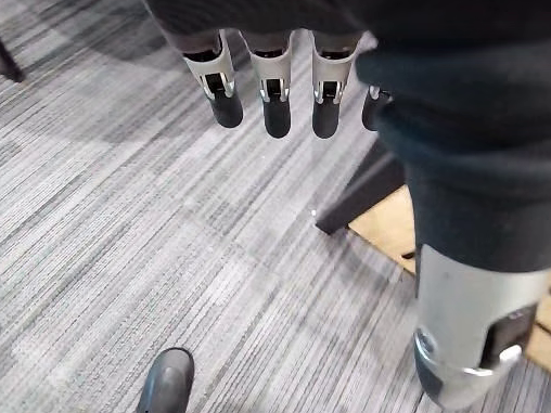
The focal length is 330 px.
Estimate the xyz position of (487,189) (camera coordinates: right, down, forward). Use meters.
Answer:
(0.044, -0.004, 0.064)

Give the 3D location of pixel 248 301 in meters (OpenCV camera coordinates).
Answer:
(-0.049, 0.180, 0.621)

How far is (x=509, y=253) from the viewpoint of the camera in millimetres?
72

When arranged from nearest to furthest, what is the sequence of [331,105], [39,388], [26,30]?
[331,105], [39,388], [26,30]

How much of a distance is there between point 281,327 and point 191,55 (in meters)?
0.562

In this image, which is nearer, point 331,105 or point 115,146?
point 331,105

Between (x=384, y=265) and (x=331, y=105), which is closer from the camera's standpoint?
(x=331, y=105)

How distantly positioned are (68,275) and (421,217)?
2.188 feet

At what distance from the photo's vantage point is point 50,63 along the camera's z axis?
2.493 feet

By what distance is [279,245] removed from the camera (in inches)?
26.36

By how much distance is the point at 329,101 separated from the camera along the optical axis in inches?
6.84

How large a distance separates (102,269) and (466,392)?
0.632 meters

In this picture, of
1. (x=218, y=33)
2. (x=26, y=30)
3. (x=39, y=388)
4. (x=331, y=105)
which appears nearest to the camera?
(x=218, y=33)

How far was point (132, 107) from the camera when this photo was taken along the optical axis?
0.749 metres

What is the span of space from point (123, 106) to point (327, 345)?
2.143 feet

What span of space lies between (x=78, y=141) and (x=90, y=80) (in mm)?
153

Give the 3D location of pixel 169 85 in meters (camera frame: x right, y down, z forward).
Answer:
(-0.238, -0.277, 0.781)

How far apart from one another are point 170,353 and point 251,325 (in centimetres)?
13.9

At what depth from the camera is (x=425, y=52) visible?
0.059 meters

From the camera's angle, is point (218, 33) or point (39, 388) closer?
point (218, 33)

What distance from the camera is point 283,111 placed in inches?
7.04

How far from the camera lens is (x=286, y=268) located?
25.76 inches

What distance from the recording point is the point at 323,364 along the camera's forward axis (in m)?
0.598
